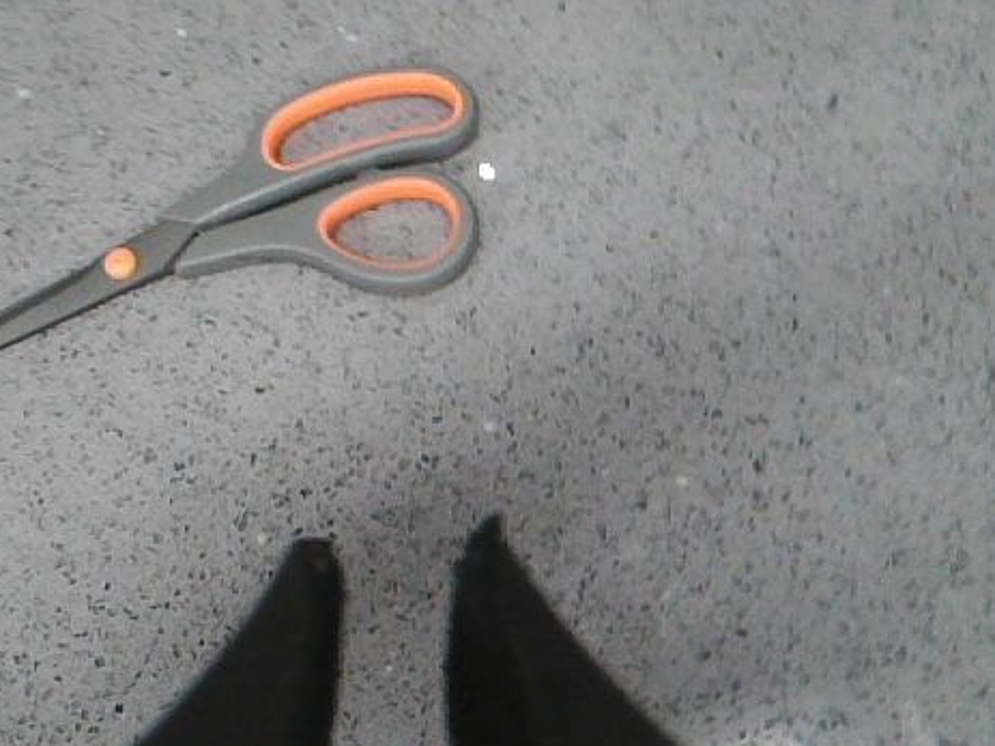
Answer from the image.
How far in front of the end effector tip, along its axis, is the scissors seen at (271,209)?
0.227 m
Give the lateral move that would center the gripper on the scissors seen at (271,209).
0.037 m to the left
